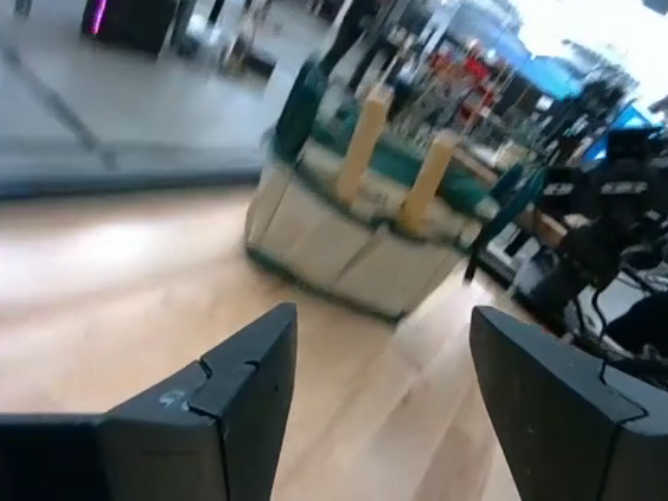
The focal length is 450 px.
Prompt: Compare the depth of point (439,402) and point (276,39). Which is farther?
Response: That would be point (276,39).

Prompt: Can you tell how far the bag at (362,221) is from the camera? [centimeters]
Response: Maybe 36.6 centimetres.

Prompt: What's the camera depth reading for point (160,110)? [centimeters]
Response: Estimated at 274.9 centimetres.

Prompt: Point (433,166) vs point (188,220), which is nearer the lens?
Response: Going with point (433,166).

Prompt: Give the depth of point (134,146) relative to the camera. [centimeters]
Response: Its depth is about 224.2 centimetres.

